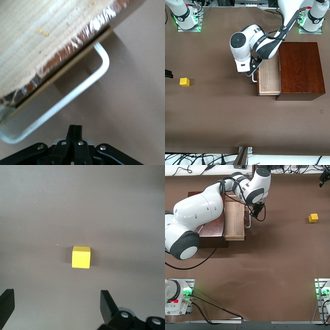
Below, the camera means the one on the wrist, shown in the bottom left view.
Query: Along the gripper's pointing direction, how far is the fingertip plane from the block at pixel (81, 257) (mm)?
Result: 239
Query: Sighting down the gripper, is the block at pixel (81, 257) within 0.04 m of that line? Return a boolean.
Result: false
